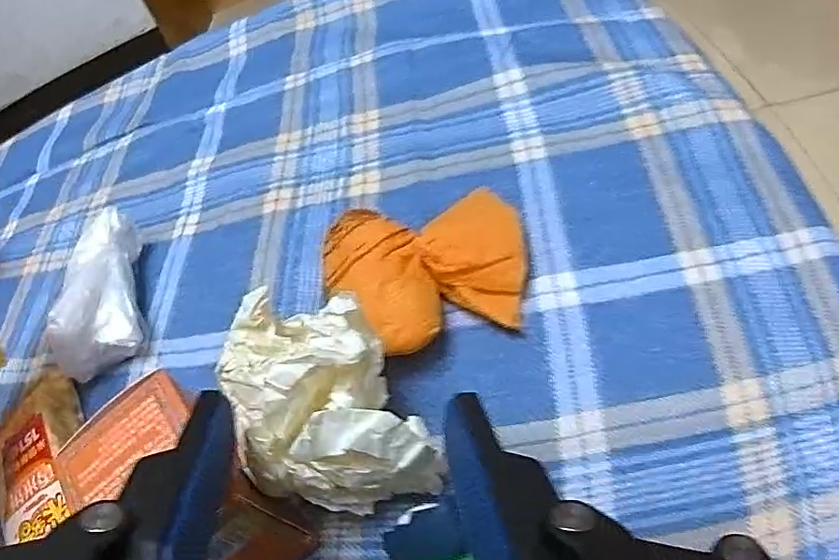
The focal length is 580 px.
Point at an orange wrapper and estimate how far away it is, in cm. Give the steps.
Pixel: (424, 268)
Opposite edges: (326, 292), (529, 257)
Size in pixels = √((529 - 326)² + (292 - 257)²) = 206 px
Physical size ≈ 6.3 cm
Depth = focal length · physical size / size in pixels = 580 · 6.3 / 206 = 17.7 cm
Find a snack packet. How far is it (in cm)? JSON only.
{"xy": [36, 474], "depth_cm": 16.5}
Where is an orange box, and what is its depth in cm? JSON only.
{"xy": [122, 435], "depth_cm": 13.5}
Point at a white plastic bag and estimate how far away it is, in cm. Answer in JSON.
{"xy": [96, 305], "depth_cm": 20.7}
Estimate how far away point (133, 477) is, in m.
0.087
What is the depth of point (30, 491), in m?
0.162
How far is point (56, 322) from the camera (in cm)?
19.6
